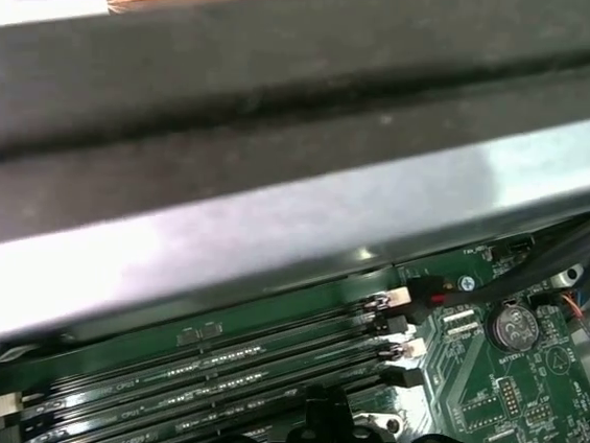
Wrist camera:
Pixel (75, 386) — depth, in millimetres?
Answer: 153 mm.
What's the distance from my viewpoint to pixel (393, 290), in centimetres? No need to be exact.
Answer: 16 cm.
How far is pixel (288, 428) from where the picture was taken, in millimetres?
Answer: 158 mm.
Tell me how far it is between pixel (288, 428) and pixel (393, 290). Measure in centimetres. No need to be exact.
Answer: 7 cm.
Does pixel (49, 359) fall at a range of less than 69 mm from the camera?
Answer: No.
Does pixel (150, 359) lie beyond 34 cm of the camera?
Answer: No.
